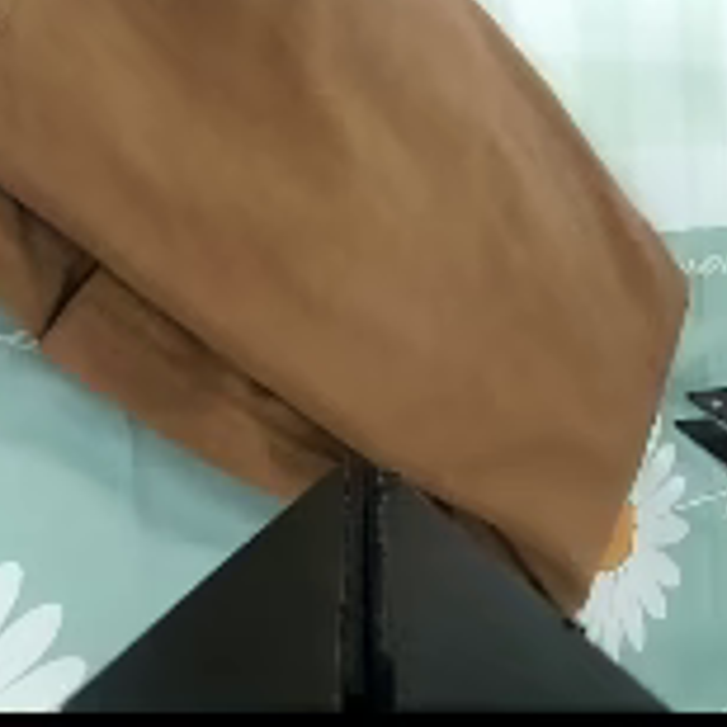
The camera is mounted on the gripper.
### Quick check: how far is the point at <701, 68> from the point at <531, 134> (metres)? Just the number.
0.129

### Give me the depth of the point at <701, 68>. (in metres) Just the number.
0.540

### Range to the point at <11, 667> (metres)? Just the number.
0.331

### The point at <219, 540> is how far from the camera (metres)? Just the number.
0.374

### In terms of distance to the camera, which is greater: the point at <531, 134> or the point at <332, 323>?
point at <531, 134>

